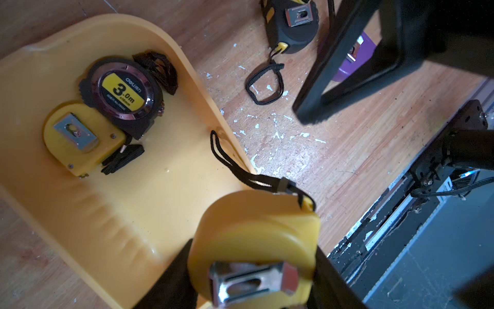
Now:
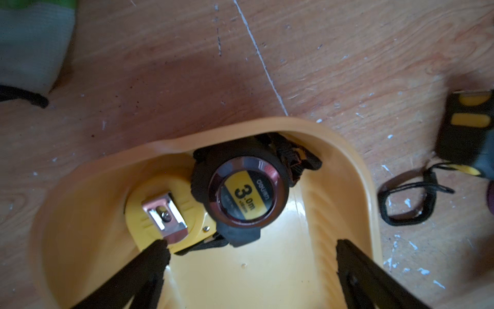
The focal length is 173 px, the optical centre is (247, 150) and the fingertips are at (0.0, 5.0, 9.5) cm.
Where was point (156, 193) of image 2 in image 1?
[62, 116]
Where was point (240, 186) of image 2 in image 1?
[115, 86]
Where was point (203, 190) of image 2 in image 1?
[90, 95]
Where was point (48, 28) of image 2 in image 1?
out of view
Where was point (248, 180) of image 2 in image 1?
[118, 79]
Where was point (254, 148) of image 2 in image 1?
[114, 57]
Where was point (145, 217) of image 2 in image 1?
[61, 138]
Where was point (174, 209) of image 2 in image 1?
[81, 125]
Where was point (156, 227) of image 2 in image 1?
[72, 144]
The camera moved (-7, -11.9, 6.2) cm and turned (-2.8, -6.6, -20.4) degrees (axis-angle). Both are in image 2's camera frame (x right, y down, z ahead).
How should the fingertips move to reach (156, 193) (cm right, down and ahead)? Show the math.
Match in image 1: (62, 116)
Lens distortion: small
Corrected for the turn = (62, 116) rotated by (2.8, 6.6, 20.4) degrees = (119, 57)
Parallax in y = 57 - 193 = -136 px
Pixels from centre = 57 - 150 = -93 px
Depth = (focal length × move down - pixels from centre × move ahead) / parallax = (173 × (-11.9) - (-93) × 6.2) / (-136) = (-2058.7 - (-576.6)) / (-136) = -1482.1 / (-136) = 10.9 cm
Right of the camera ≈ -5.8 cm
Down from the camera ≈ 2.5 cm
Offset = (right, down, depth) - fingertips = (-5.8, 2.5, 10.9) - (0.0, 5.0, 9.5) = (-5.8, -2.5, 1.4) cm
Between the fingers? no
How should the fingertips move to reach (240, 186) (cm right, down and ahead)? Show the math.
Match in image 1: (115, 86)
Lens distortion: small
Corrected for the turn = (115, 86) rotated by (2.8, 6.6, 20.4) degrees = (171, 44)
Parallax in y = 44 - 186 = -142 px
Pixels from centre = 44 - 150 = -106 px
Depth = (focal length × move down - pixels from centre × move ahead) / parallax = (173 × (-11.9) - (-106) × 6.2) / (-142) = (-2058.7 - (-657.2)) / (-142) = -1401.5 / (-142) = 9.9 cm
Right of the camera ≈ -0.4 cm
Down from the camera ≈ 1.9 cm
Offset = (right, down, depth) - fingertips = (-0.4, 1.9, 9.9) - (0.0, 5.0, 9.5) = (-0.4, -3.1, 0.4) cm
Between the fingers? no
